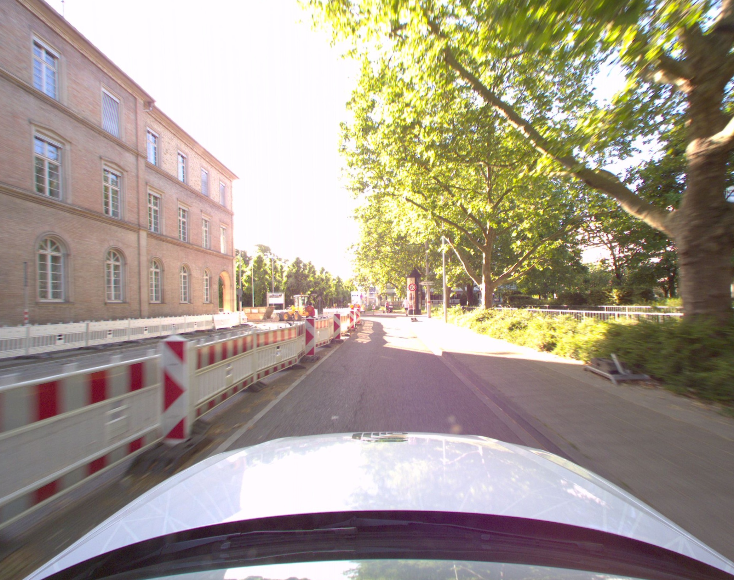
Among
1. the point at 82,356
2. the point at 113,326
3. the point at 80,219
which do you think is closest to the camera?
the point at 82,356

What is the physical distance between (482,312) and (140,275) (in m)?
18.5

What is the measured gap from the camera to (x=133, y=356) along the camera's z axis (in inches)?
474

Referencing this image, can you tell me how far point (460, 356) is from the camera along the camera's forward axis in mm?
9000

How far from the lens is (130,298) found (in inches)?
736

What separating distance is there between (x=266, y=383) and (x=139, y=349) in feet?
38.2

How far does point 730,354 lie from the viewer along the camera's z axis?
4.50 metres

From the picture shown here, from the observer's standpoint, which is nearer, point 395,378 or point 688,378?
point 688,378

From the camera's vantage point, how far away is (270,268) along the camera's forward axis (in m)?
58.4

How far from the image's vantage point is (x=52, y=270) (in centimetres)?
1509

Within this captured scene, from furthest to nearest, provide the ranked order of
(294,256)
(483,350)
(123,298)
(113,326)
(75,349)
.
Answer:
(294,256) → (123,298) → (113,326) → (75,349) → (483,350)

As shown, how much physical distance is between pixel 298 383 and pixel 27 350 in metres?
10.6

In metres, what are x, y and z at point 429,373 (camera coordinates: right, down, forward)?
(1.40, 1.84, 7.57)

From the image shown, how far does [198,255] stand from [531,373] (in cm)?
2564

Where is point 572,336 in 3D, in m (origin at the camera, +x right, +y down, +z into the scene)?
(4.98, 1.12, 8.16)

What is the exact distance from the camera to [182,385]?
3.59 m

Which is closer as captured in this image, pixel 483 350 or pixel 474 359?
pixel 474 359

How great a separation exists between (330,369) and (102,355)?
10.5m

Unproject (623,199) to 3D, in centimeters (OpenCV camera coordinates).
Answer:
(491, -171, 650)

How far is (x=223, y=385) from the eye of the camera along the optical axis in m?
5.09

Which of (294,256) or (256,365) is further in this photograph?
(294,256)

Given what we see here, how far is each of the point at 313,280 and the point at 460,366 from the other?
5240cm

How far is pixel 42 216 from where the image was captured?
1417cm
